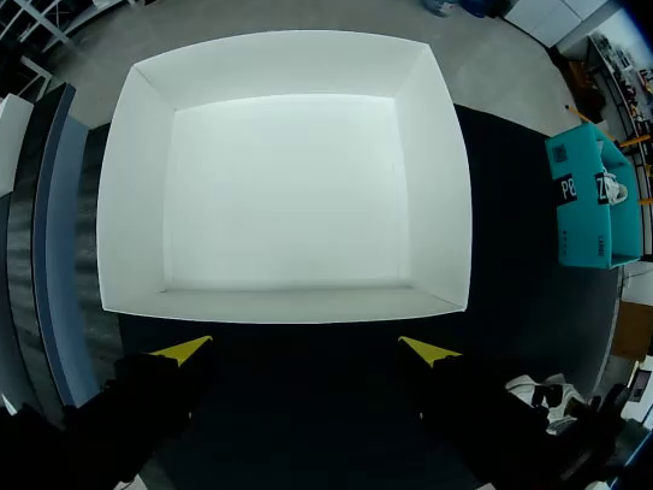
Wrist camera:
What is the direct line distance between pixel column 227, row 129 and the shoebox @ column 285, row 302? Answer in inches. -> Around 10.5 inches.
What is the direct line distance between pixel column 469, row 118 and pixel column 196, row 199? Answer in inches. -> Around 19.2 inches.
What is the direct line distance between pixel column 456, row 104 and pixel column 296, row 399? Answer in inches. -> Around 22.7 inches.
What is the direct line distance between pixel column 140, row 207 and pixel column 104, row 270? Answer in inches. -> Around 4.2 inches.
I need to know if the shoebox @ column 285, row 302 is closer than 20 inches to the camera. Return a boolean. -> True
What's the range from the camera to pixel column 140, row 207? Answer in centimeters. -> Around 26.4 centimeters.
